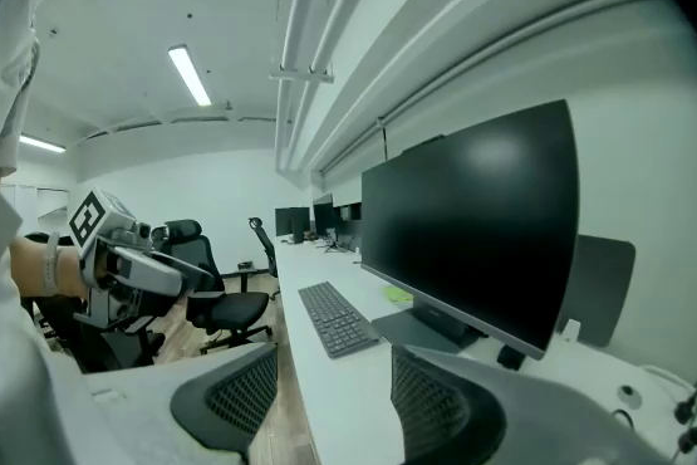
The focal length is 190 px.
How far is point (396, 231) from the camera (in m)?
0.46
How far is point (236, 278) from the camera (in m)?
3.50
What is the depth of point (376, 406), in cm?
26.0
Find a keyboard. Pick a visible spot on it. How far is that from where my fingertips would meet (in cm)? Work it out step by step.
Where the fingertips would meet: pixel (321, 343), depth ≈ 10.7 cm
Keyboard: pixel (338, 316), depth ≈ 53.1 cm
Ahead = object depth - fingertip depth = 53.1 - 10.7 = 42.4 cm
Right of the fingertips ≈ 2.2 cm
Down from the fingertips ≈ 12.5 cm
Straight-line distance = √(ahead² + right² + down²) = √(42.4² + 2.2² + 12.5²) = 44.3 cm
